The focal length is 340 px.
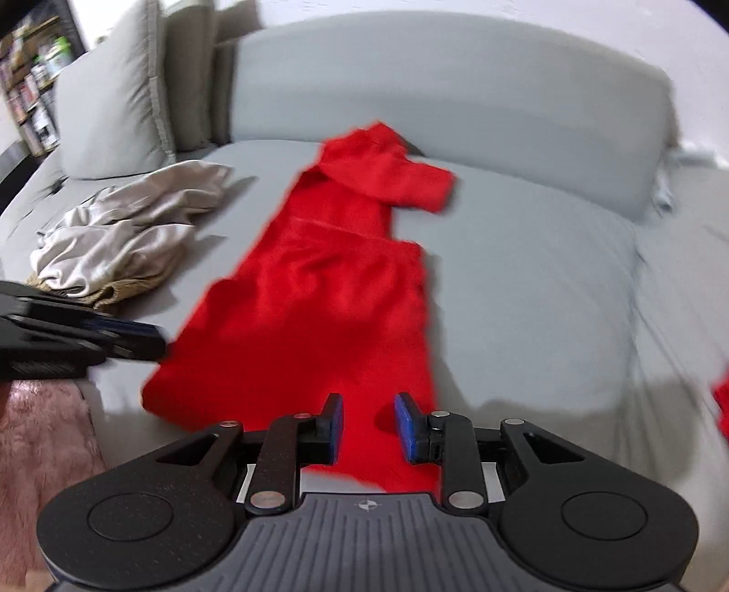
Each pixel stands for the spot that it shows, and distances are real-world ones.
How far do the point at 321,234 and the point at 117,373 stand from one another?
0.26 meters

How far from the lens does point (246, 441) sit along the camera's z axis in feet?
0.28

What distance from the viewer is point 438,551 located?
0.143ft

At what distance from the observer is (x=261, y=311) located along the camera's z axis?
29.2cm

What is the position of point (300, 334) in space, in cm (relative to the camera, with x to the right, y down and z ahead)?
(-5.7, 1.3, 27.7)

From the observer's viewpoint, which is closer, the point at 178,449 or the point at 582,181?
the point at 178,449

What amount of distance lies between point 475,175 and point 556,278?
213 millimetres

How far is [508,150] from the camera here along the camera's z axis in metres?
0.45

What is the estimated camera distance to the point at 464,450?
7.5 cm

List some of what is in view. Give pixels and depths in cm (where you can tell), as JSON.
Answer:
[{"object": "grey cushion", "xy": [114, 105]}, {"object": "pink fluffy rug", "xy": [41, 433]}, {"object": "grey sofa seat", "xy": [524, 273], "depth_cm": 32.6}]

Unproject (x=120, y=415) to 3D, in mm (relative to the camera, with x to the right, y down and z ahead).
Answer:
(-226, 87, 238)

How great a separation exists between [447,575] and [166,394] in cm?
25.2

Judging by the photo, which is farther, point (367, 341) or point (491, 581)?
point (367, 341)

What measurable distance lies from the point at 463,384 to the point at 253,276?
22.8 cm

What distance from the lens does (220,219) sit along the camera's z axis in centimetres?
43.6

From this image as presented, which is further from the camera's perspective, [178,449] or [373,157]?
[373,157]

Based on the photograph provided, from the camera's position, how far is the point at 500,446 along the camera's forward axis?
8.3cm

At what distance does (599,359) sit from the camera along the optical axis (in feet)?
0.87
